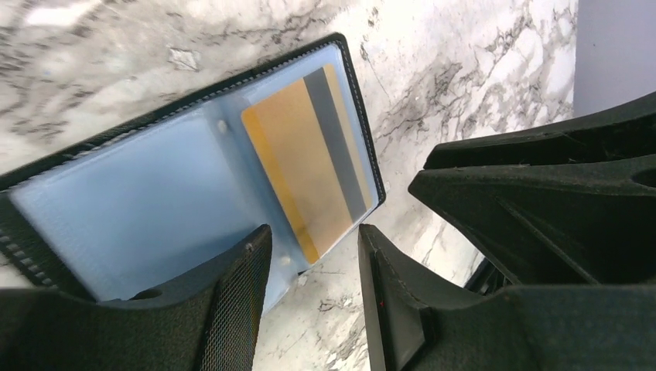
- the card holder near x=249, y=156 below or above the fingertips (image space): above
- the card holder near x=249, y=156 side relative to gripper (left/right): left
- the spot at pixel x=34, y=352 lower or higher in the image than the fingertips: lower
